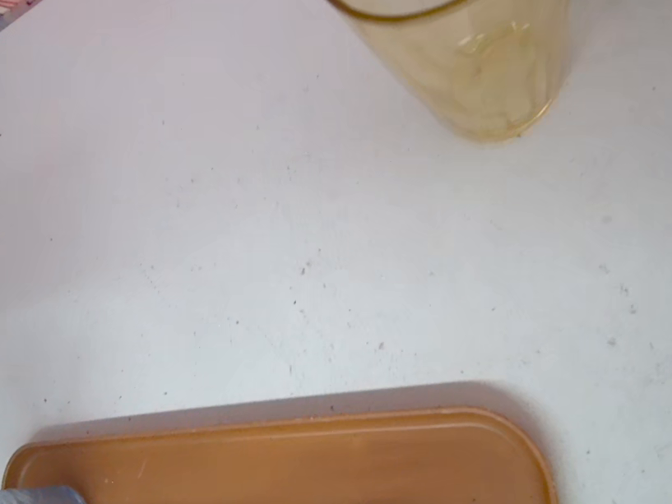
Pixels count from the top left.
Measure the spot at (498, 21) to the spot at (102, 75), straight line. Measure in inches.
Around 13.8 in, point to point.
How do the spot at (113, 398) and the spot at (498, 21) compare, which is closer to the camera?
Looks like the spot at (498, 21).
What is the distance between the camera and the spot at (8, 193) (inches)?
Around 18.1 in.
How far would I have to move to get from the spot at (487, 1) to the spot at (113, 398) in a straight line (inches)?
They're about 13.0 in apart.
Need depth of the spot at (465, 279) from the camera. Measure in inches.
Around 11.5 in.
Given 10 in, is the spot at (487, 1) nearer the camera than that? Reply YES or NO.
YES
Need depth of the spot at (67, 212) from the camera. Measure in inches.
Around 16.7 in.
